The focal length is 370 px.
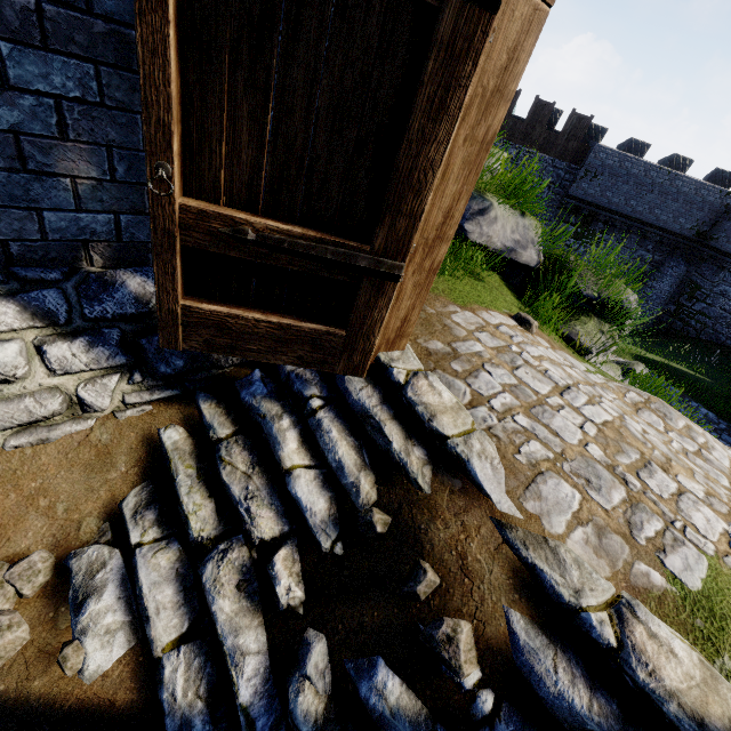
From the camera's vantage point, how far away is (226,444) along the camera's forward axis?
2.54 m

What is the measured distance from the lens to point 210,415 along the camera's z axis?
2664 mm

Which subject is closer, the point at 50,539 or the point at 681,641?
the point at 681,641

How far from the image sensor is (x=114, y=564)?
2.15 m

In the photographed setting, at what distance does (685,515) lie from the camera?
2566 mm

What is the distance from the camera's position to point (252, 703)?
1780 millimetres

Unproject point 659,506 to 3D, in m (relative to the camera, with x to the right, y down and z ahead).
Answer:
(2.05, 0.98, 2.54)

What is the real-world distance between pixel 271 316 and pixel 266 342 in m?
0.19

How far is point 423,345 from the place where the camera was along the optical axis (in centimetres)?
336

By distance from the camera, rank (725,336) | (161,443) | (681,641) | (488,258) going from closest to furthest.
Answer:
(681,641) < (161,443) < (488,258) < (725,336)

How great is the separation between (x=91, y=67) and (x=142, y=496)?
242 centimetres

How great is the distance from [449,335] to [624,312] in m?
4.14

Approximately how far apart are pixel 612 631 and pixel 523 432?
1255mm

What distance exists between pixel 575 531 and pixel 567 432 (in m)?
0.88

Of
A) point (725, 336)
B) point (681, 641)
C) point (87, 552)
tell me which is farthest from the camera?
point (725, 336)

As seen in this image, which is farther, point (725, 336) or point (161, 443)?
point (725, 336)

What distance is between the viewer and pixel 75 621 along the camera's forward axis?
193 centimetres

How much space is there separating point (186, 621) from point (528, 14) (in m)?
3.58

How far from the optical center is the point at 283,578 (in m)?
2.05

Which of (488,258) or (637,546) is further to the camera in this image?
(488,258)

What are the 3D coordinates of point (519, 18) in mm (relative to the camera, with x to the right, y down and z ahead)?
(729, -1645, 1734)

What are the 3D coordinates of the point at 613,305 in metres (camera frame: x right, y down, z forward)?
(4.17, -1.01, 6.14)

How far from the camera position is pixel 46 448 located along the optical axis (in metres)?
2.29
